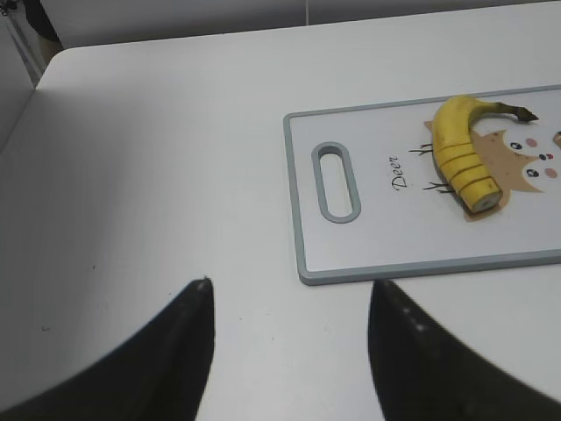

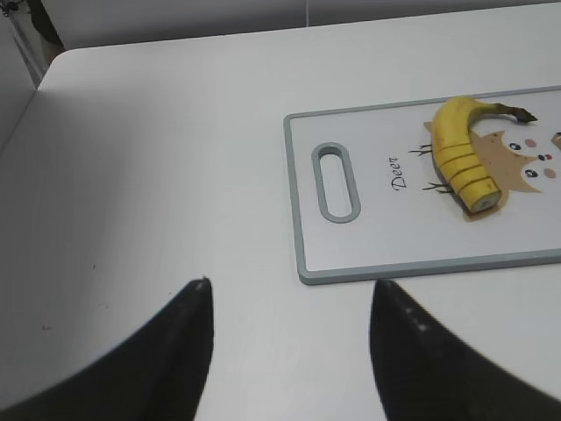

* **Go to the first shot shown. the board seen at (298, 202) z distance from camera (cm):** 43.4
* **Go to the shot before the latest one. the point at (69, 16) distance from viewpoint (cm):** 66.8
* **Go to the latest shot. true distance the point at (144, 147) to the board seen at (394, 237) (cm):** 30.4
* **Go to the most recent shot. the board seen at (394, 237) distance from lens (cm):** 39.8
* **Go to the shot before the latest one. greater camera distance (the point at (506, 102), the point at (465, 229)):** point at (506, 102)
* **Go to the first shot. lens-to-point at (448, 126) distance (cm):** 44.1
